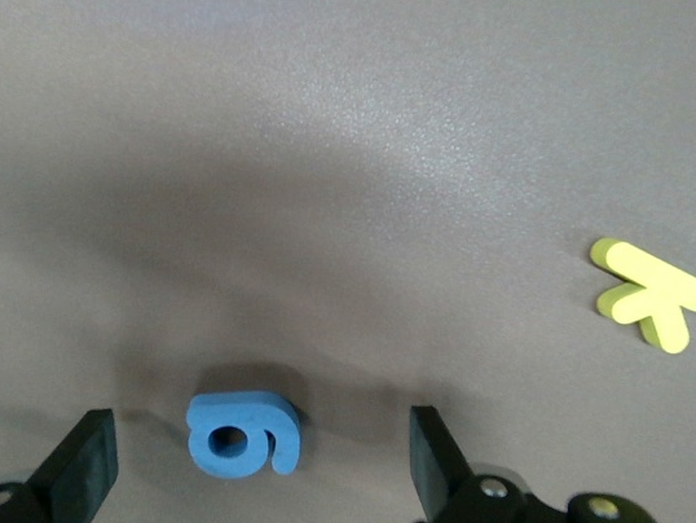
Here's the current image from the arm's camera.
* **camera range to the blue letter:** 0.15 metres
